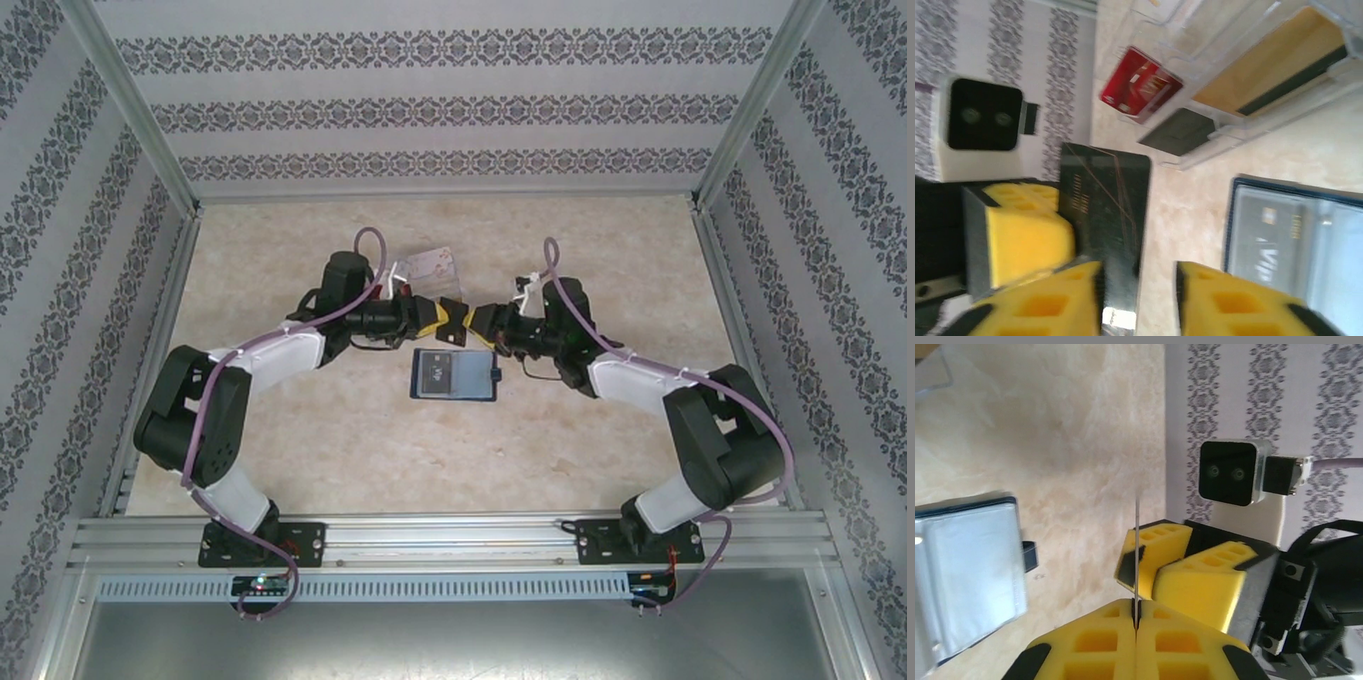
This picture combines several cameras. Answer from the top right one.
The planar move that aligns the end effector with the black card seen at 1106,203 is 1 cm left and 2 cm up.
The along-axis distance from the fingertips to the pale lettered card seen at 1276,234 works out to 8 cm.
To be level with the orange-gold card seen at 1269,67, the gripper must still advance 11 cm.
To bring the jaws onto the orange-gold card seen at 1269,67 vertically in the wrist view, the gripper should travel 6 cm up.
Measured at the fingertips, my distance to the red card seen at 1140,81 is 19 cm.
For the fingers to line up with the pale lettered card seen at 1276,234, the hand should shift 9 cm right.
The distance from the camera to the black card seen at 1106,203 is 10 cm.
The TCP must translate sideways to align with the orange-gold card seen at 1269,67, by 8 cm right.
